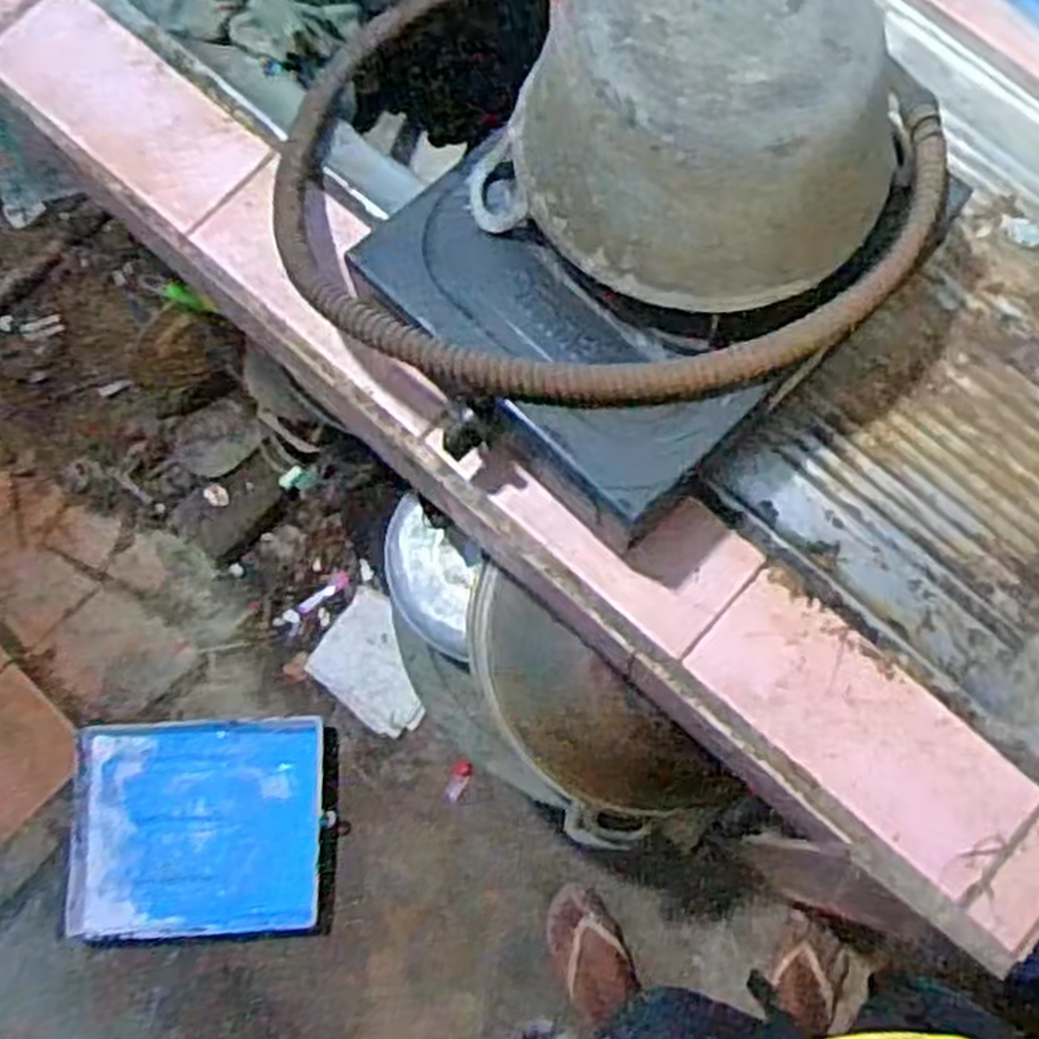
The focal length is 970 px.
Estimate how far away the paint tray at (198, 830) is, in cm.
139.2
